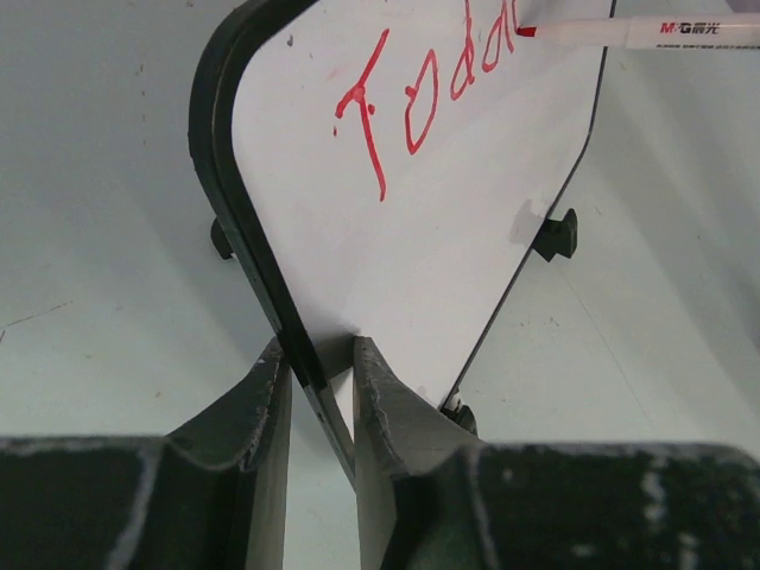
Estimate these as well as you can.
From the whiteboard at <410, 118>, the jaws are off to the left as seen in the photo.
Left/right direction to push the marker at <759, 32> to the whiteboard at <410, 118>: left.
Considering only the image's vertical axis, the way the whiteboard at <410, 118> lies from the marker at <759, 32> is down.
